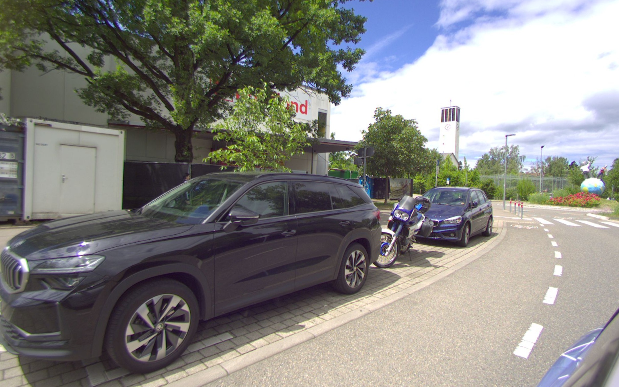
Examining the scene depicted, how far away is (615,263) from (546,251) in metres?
1.42

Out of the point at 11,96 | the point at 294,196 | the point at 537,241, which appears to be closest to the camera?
the point at 294,196

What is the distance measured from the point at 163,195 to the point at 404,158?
62.5 ft

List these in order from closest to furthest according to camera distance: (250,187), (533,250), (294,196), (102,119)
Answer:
(250,187), (294,196), (533,250), (102,119)

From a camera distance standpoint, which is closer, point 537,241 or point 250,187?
point 250,187

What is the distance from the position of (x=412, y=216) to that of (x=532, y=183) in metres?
54.6

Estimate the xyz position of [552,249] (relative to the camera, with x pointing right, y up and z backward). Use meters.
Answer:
(6.30, -1.39, -8.55)

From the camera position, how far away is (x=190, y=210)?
15.0ft

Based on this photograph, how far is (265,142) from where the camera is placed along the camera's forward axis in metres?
8.54

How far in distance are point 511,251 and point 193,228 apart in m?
7.96

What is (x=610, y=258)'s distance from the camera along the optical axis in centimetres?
740

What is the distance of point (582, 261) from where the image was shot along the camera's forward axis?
710 centimetres

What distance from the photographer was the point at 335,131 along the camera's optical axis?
41193mm

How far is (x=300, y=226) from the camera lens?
3768 mm

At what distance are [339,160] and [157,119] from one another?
1056 inches

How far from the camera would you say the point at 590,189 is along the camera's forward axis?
3294cm

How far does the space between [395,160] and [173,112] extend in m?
16.0

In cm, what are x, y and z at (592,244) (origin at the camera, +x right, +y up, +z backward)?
(794, -139, -926)

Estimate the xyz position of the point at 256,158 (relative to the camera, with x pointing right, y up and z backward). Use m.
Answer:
(-1.45, 0.94, -9.04)

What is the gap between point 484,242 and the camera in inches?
363

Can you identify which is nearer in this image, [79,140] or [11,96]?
[79,140]

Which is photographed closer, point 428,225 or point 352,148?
point 428,225

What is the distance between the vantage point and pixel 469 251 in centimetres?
804
